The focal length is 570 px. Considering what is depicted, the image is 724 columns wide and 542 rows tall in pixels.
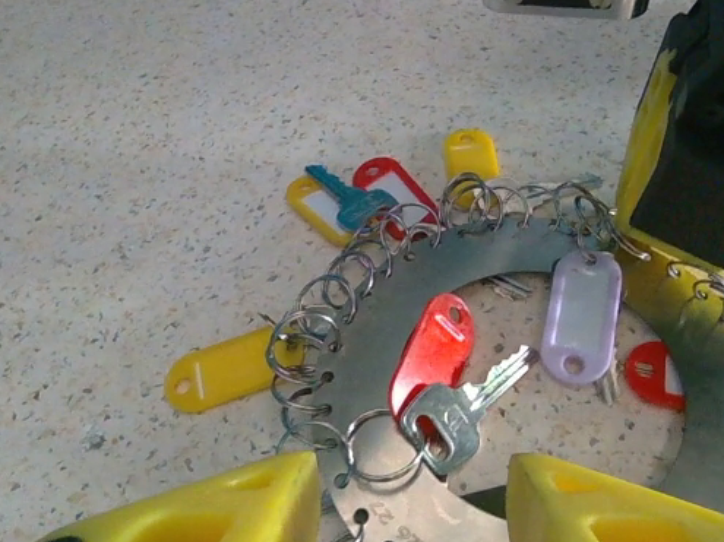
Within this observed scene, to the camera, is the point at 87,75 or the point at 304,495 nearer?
the point at 304,495

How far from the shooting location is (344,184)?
24.4 cm

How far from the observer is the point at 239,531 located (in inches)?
2.63

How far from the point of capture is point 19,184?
0.941 feet

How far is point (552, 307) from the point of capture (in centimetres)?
18.7

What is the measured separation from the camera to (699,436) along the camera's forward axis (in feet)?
0.505

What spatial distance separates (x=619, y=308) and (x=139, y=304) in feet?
0.581

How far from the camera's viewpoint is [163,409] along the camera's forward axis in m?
0.196

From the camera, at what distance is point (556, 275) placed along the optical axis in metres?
0.192

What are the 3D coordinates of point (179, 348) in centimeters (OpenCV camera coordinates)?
(-6.6, 2.8, 21.0)

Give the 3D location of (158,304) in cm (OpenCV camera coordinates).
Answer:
(-7.8, 1.3, 22.5)

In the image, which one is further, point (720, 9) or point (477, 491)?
point (477, 491)

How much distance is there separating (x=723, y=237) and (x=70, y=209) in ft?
0.863

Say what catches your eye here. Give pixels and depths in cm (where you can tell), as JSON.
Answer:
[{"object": "blue key", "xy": [347, 199], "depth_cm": 23.7}, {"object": "pale purple tag", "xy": [581, 311], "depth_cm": 18.3}, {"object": "silver key", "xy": [470, 403], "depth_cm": 17.2}, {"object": "flat grey metal band", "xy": [375, 319]}, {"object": "red-headed key", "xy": [432, 348], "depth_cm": 18.0}]

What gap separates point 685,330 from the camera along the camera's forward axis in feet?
0.568

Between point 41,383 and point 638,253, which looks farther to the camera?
point 41,383

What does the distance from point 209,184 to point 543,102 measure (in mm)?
159

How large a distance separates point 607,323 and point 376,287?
3.10 inches
